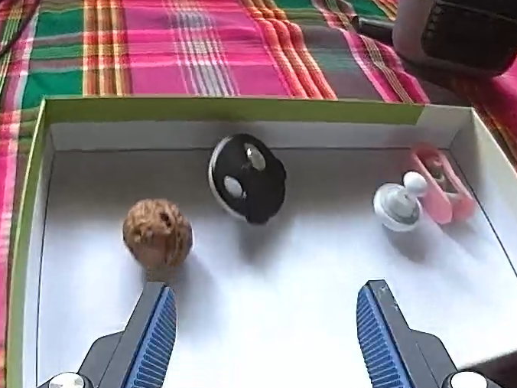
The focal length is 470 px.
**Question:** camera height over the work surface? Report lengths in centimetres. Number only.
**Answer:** 17.6

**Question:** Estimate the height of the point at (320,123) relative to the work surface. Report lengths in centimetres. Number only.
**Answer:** 2.1

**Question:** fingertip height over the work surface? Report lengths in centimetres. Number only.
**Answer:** 5.9

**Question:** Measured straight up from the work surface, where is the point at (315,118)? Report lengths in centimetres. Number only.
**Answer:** 2.4

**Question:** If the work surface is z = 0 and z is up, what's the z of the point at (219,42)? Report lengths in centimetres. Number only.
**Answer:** 0.0

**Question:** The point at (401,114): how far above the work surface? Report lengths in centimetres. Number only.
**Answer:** 3.0

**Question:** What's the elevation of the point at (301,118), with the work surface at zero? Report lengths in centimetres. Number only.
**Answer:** 2.4

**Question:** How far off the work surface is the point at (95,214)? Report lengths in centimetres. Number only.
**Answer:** 0.0

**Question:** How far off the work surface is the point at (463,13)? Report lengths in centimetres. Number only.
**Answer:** 5.9

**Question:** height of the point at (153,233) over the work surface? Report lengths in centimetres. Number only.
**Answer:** 2.5

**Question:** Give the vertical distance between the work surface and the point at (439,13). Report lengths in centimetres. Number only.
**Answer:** 5.3

